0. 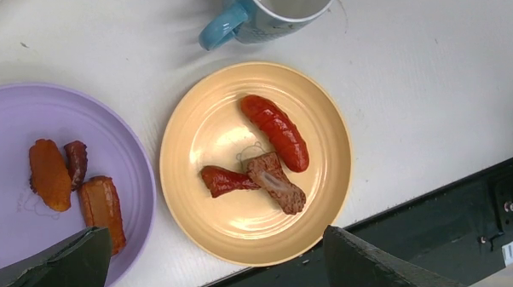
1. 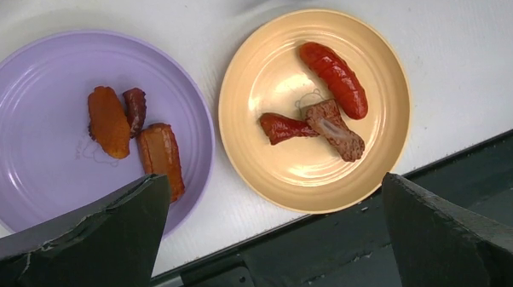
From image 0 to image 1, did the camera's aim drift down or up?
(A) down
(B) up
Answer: A
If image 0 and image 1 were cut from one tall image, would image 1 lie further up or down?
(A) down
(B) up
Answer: A
